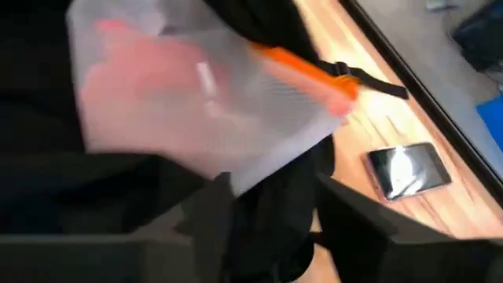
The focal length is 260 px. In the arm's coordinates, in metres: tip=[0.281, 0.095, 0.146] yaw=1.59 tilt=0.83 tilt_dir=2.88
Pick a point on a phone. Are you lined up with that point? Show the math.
Phone: at (407, 169)
Where the gripper would land if lowered vertically: (214, 225)
Error right in the picture ≈ 0.281 m
Error up in the picture ≈ 0.089 m
Picture right, in the arm's axes = (cos(yaw), sin(yaw)) = (cos(1.59), sin(1.59)) = (-0.019, 1.000)
Picture up, in the arm's axes = (-sin(yaw), cos(yaw)) = (-1.000, -0.019)
Move = error right * picture right + error up * picture up = 0.281 * (-0.019, 1.000) + 0.089 * (-1.000, -0.019) = (-0.094, 0.279) m
Target = tip + move = (0.281, 0.095) + (-0.094, 0.279) = (0.187, 0.374) m
Distance to move = sqrt((-0.094)^2 + 0.279^2) = 0.294 m
Lined up (within 0.02 m)? 0.294 >= 0.02, so no
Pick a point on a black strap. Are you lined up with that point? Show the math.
Black strap: at (338, 69)
Where the gripper would land if lowered vertically: (214, 225)
Error right in the picture ≈ 0.194 m
Error up in the picture ≈ 0.253 m
Picture right, in the arm's axes = (cos(yaw), sin(yaw)) = (cos(1.59), sin(1.59)) = (-0.019, 1.000)
Picture up, in the arm's axes = (-sin(yaw), cos(yaw)) = (-1.000, -0.019)
Move = error right * picture right + error up * picture up = 0.194 * (-0.019, 1.000) + 0.253 * (-1.000, -0.019) = (-0.257, 0.189) m
Target = tip + move = (0.281, 0.095) + (-0.257, 0.189) = (0.024, 0.284) m
Distance to move = sqrt((-0.257)^2 + 0.189^2) = 0.319 m
Lined up (within 0.02 m)? 0.319 >= 0.02, so no
